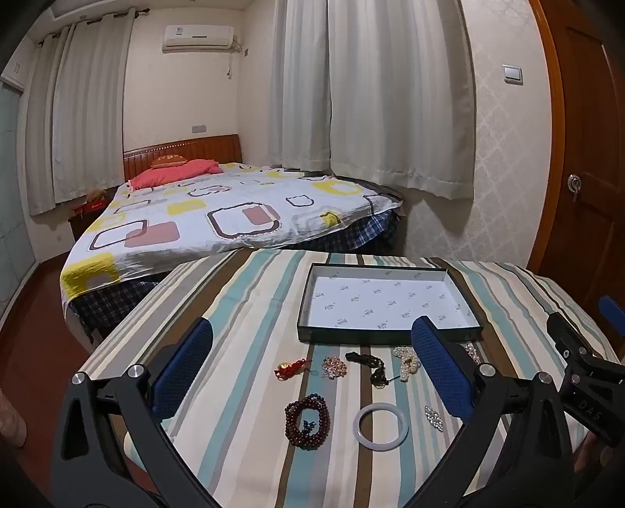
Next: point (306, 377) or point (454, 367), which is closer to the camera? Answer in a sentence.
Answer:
Of point (306, 377) and point (454, 367), the camera is closer to point (454, 367).
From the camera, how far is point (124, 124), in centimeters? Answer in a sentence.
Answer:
Point (124, 124) appears at a camera distance of 163.9 centimetres.
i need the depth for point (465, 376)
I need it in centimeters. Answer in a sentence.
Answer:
Point (465, 376) sits 6.1 centimetres from the camera.
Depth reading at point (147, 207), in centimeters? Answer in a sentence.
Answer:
Point (147, 207) has a depth from the camera of 95.5 centimetres.
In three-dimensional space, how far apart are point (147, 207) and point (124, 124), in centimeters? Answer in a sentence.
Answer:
The distance of point (147, 207) from point (124, 124) is about 172.6 centimetres.
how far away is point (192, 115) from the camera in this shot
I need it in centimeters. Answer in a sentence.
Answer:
The estimated depth of point (192, 115) from the camera is 213.4 centimetres.
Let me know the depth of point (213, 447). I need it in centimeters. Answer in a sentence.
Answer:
The range from the camera to point (213, 447) is 19.3 centimetres.
